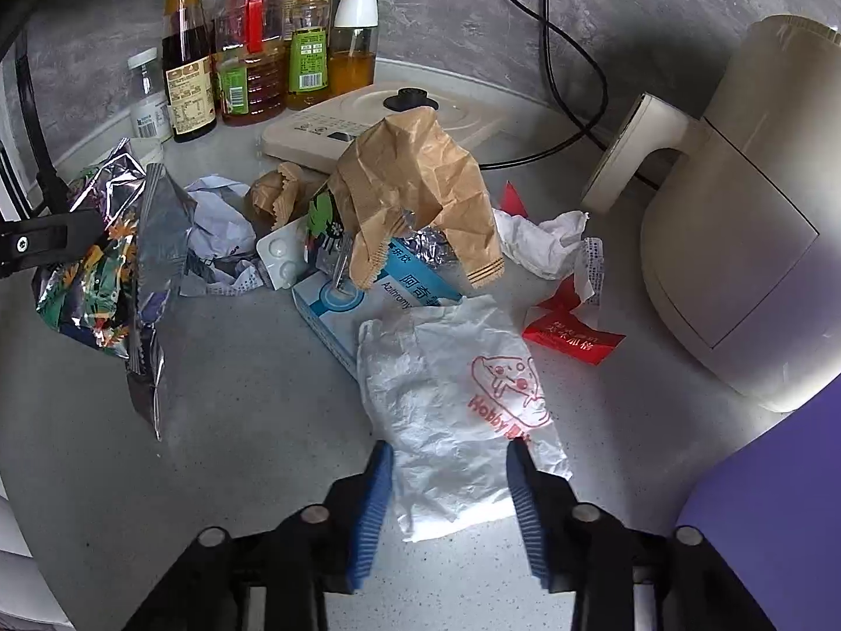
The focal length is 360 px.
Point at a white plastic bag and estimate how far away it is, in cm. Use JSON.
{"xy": [460, 387], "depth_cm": 13.7}
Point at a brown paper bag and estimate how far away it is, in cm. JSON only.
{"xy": [413, 177], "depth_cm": 11.7}
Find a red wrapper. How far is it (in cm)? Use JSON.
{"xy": [570, 335], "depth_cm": 18.4}
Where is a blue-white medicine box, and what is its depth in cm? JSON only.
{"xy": [361, 305], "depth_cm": 16.3}
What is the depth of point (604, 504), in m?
0.153
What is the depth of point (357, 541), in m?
0.070
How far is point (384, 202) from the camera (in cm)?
12.6
